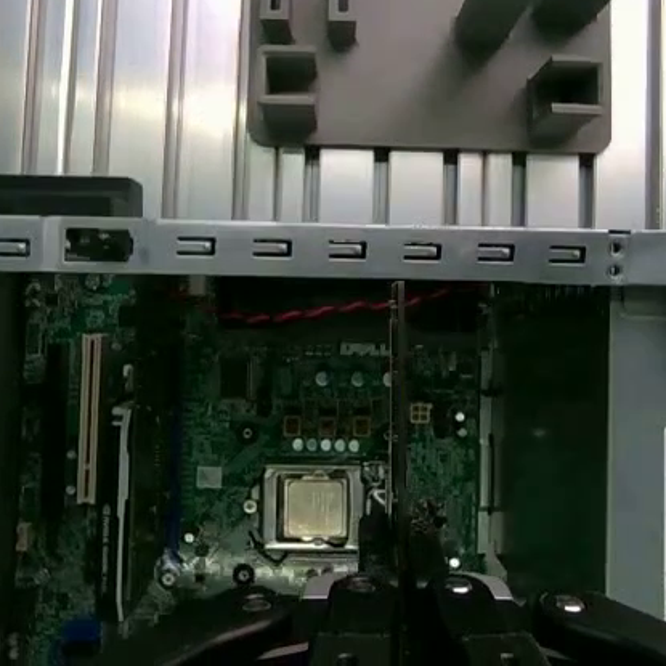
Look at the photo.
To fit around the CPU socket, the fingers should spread 52 millimetres.
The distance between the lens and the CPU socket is 333 millimetres.
